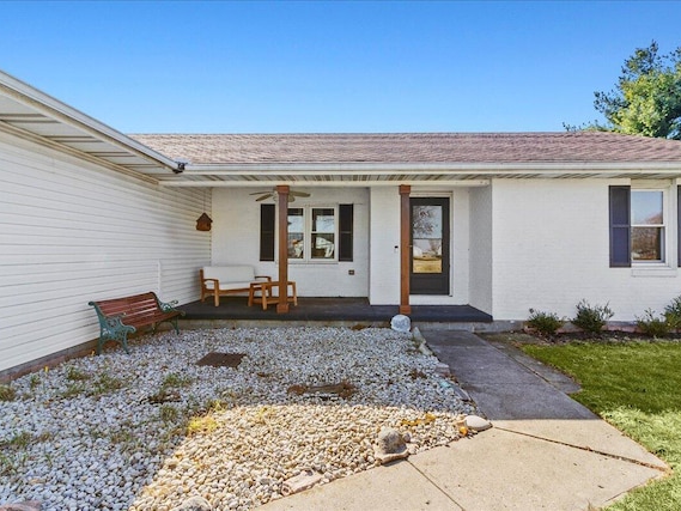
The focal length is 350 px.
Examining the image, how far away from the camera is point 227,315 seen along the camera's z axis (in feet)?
21.4

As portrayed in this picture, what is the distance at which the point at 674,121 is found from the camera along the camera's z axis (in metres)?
17.5

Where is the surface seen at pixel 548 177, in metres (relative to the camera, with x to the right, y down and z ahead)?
(3.73, -1.40, 6.27)

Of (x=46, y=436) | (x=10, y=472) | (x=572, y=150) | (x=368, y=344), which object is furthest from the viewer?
(x=572, y=150)

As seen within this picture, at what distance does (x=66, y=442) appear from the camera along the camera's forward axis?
8.78ft

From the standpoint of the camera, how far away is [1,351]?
12.7ft

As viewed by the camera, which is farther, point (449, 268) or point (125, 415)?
point (449, 268)

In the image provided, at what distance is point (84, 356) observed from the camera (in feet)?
16.1

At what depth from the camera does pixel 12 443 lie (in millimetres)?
2646

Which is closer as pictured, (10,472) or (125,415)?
(10,472)

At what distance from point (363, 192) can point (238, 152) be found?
120 inches

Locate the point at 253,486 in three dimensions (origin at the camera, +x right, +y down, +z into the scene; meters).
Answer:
(-0.54, 1.42, 2.17)

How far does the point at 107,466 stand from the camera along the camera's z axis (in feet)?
7.79

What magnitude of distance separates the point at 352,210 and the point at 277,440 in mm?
6515

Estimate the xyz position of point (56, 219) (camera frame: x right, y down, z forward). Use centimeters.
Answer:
(-366, -47, 456)

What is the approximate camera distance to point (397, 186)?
270 inches

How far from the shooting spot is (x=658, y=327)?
19.3 feet

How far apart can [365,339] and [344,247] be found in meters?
3.40

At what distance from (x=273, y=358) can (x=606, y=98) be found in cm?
2500

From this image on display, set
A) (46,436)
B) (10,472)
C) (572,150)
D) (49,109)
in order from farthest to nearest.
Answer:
(572,150), (49,109), (46,436), (10,472)

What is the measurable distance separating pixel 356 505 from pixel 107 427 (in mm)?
2191

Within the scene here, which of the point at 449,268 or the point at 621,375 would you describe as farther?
the point at 449,268

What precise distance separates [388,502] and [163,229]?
6481 mm
